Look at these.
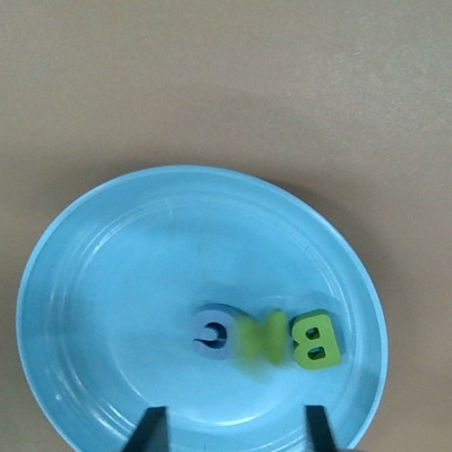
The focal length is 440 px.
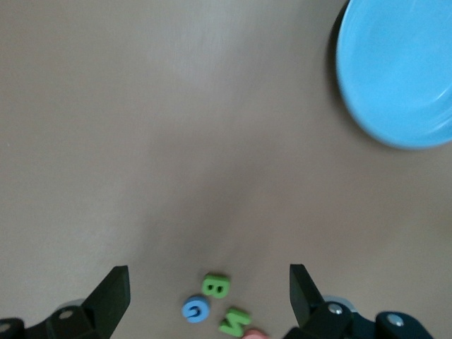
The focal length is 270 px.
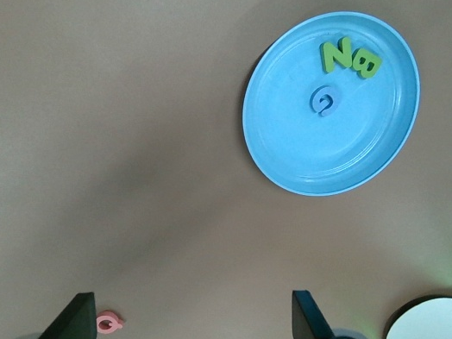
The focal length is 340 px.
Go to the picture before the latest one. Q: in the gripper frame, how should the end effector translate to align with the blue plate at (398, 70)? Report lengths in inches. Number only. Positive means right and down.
(7.7, -6.0)

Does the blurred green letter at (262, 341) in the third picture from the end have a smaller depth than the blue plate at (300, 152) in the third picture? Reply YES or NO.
YES.

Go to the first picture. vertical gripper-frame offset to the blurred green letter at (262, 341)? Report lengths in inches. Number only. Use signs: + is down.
-0.5

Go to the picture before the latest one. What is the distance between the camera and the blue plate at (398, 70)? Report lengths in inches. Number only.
11.4

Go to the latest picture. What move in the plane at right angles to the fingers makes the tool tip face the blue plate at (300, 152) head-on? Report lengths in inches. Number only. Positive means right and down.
(4.4, -2.3)

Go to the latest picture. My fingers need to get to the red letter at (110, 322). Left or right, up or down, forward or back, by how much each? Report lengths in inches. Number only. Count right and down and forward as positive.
(-5.2, 6.9, 10.8)

